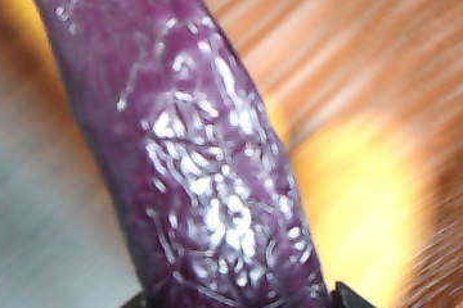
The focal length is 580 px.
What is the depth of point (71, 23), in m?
0.103
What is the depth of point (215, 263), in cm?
10.4
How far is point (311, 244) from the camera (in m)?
0.112
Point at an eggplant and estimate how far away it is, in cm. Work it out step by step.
Position in the image: (167, 107)
Endpoints: (115, 203), (281, 144)
Span in the image = sqrt((281 - 115)^2 + (203 - 144)^2) = 176 px
Real span ≈ 3.2 cm
Depth = focal length * real span / span in the image = 580 * 3.2 / 176 = 10.5 cm
